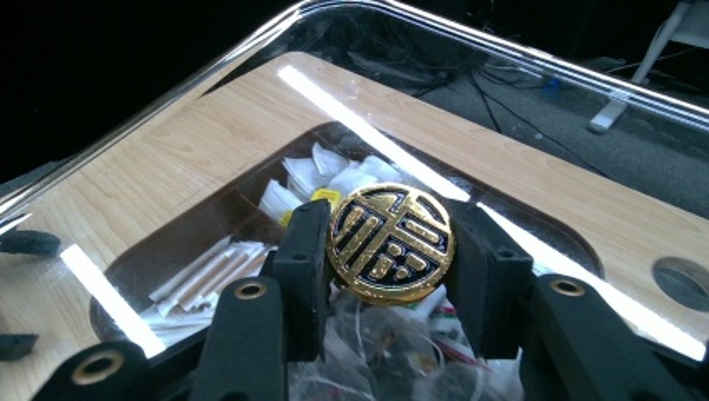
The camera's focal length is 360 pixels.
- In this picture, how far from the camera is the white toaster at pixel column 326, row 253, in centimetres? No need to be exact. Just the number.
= Not in this picture
